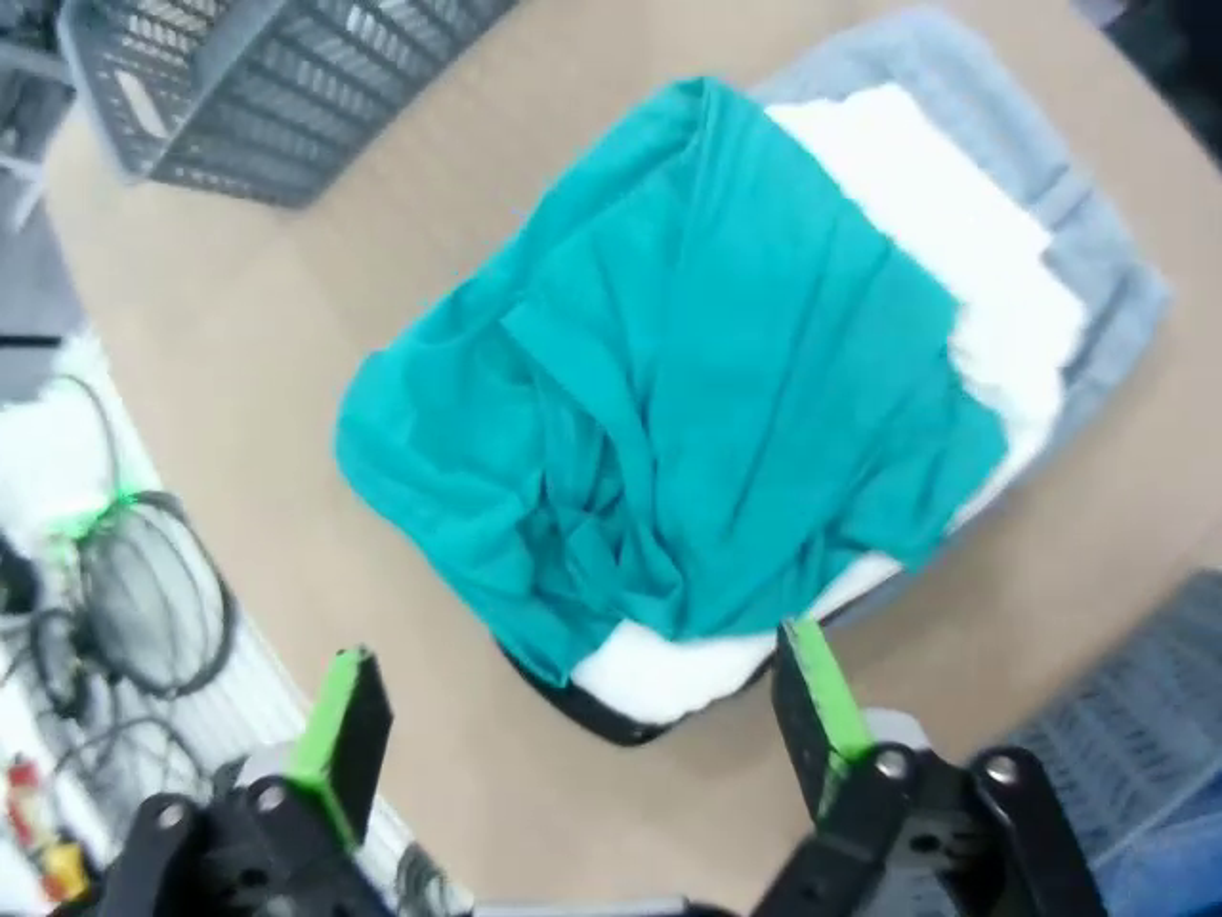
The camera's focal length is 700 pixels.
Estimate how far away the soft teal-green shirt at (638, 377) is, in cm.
27.6
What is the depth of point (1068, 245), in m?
0.228
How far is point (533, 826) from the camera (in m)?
0.358
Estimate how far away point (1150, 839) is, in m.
0.160
